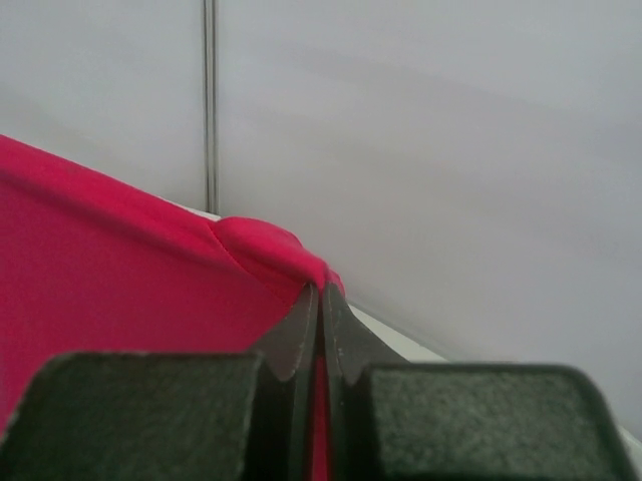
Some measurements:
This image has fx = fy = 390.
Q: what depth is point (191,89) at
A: The distance from the camera to point (191,89) is 39.7 inches.
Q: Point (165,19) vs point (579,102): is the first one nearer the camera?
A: No
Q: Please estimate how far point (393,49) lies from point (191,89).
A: The 3D distance between point (393,49) and point (191,89) comes to 21.5 inches.
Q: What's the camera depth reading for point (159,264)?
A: Point (159,264) appears at a camera distance of 7.3 inches.
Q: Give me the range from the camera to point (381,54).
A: Point (381,54) lies at roughly 29.9 inches from the camera.
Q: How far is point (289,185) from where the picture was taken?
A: From where the picture was taken, point (289,185) is about 40.2 inches away.
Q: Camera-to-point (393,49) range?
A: The distance from the camera to point (393,49) comes out to 29.3 inches.
